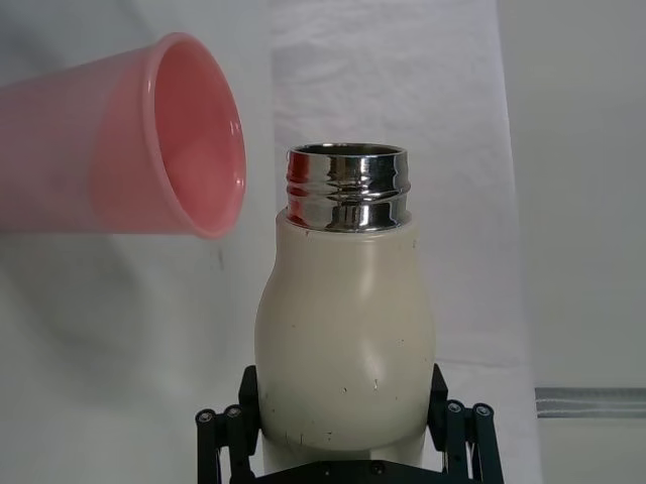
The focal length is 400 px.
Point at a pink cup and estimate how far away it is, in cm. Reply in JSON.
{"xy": [122, 143], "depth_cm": 10.5}
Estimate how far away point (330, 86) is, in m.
0.570
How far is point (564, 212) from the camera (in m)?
0.729
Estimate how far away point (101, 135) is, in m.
0.106
